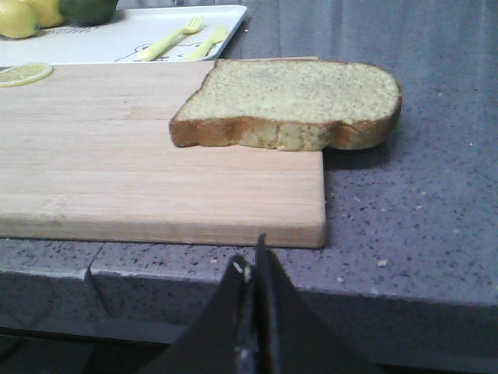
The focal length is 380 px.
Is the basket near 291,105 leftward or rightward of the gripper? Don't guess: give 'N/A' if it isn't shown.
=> N/A
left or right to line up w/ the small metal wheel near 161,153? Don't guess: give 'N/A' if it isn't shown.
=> N/A
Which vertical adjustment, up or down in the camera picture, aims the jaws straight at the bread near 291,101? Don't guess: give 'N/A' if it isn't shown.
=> up
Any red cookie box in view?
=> no
